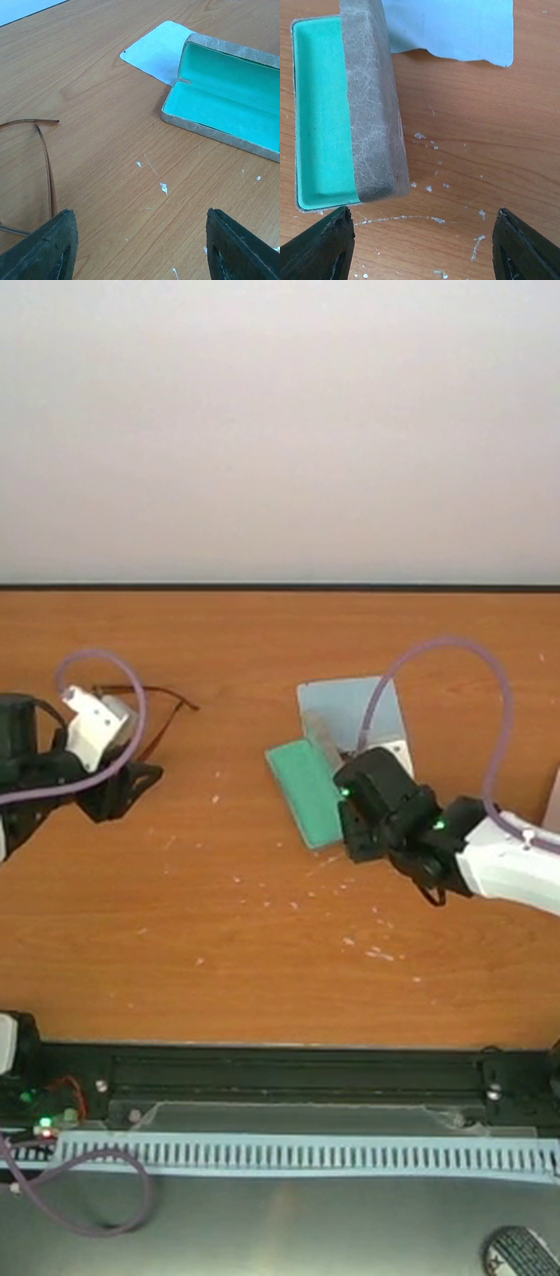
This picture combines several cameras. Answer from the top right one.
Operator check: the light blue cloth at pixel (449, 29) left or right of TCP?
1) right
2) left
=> 1) right
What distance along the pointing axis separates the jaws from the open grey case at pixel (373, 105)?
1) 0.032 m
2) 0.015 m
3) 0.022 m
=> 1) 0.032 m
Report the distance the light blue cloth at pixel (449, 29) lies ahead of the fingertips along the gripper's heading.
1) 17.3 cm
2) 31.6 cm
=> 1) 17.3 cm
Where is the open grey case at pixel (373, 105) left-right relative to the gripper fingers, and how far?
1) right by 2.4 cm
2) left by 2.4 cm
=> 2) left by 2.4 cm
